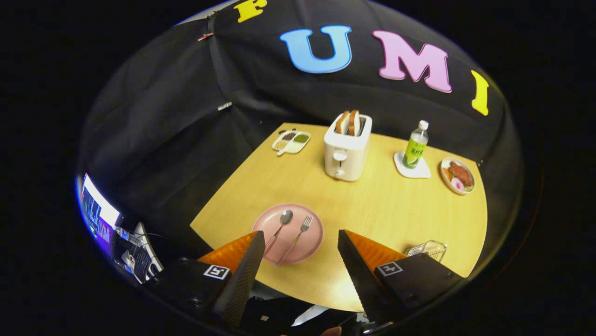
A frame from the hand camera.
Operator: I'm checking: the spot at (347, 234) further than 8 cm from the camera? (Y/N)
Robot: Y
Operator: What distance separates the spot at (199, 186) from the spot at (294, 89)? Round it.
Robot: ~88 cm
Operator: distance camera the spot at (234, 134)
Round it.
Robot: ~98 cm
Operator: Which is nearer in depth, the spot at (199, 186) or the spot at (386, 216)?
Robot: the spot at (386, 216)
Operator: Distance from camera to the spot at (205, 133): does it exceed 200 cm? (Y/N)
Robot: N
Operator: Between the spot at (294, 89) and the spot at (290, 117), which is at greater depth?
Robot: the spot at (290, 117)
